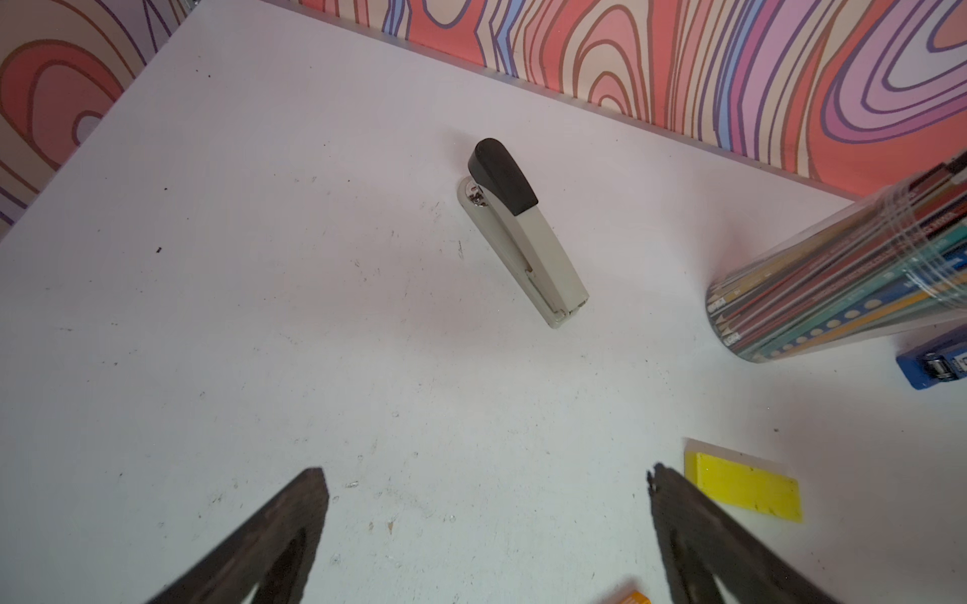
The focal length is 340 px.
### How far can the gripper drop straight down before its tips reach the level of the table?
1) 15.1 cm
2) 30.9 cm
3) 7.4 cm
1

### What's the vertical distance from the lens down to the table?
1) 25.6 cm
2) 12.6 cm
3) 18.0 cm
1

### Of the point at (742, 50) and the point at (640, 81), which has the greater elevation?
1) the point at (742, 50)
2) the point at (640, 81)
1

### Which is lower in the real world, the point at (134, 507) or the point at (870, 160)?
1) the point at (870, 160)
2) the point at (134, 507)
2

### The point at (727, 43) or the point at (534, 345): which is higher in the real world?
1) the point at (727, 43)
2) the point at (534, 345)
1

